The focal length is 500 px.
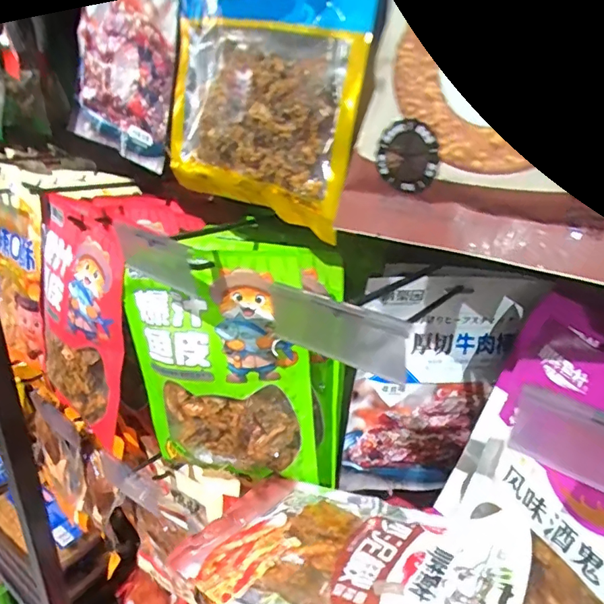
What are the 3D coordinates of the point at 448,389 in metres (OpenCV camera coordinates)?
(0.149, 0.089, 0.509)

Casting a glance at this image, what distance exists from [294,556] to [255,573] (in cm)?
3.2

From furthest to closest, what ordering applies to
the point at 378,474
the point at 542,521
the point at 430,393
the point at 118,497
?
the point at 118,497
the point at 378,474
the point at 430,393
the point at 542,521

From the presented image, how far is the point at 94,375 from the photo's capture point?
0.591 meters

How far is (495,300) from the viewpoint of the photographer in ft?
1.580

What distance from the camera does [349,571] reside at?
1.194 feet

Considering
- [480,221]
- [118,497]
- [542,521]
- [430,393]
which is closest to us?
[480,221]

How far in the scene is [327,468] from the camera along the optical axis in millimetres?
547

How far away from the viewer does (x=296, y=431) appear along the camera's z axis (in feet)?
1.684

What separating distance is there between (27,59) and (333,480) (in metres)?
0.539

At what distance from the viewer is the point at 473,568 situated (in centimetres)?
36.9

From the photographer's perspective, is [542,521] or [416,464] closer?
[542,521]

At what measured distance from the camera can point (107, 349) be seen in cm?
55.4

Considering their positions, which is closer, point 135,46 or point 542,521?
point 542,521

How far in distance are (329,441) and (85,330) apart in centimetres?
29.2

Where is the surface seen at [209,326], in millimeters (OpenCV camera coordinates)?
(-89, 24, 487)

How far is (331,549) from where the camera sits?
40.5 cm

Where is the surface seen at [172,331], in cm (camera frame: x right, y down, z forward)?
(-12.7, 2.9, 49.4)

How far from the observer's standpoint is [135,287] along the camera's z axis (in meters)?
0.496

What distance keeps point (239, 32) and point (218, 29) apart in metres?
0.021

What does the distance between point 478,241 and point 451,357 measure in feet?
0.766

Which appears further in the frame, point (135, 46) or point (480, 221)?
point (135, 46)

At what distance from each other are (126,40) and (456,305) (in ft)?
1.300
